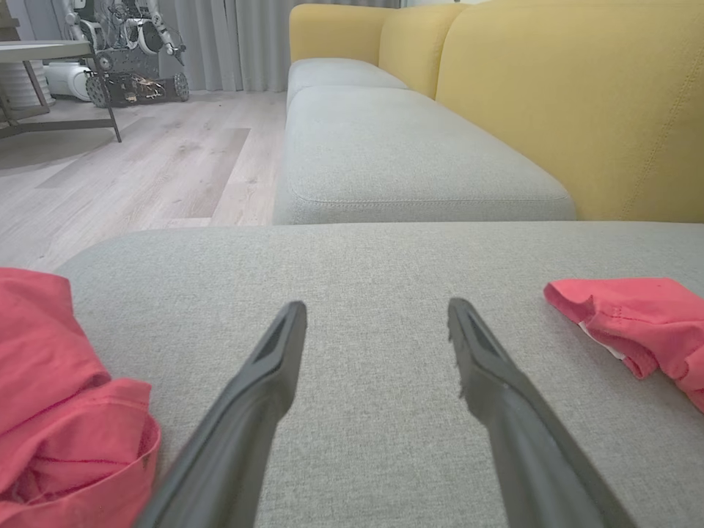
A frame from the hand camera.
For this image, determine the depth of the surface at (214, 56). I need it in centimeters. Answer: Along the camera's viewing axis, the surface at (214, 56) is 327 centimeters out.
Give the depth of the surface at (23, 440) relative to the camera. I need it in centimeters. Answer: The camera sees the surface at (23, 440) at a depth of 16 centimeters.
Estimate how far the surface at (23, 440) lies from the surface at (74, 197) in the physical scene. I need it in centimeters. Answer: The Euclidean distance from the surface at (74, 197) to the surface at (23, 440) measures 154 centimeters.
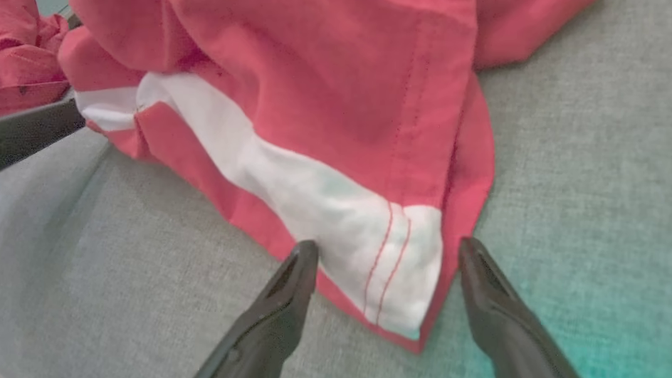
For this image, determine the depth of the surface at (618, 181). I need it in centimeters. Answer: Along the camera's viewing axis, the surface at (618, 181) is 9 centimeters out.
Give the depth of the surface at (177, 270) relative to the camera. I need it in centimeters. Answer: The camera sees the surface at (177, 270) at a depth of 16 centimeters.
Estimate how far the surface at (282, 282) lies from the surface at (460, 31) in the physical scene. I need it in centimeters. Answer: The Euclidean distance from the surface at (460, 31) to the surface at (282, 282) measures 9 centimeters.
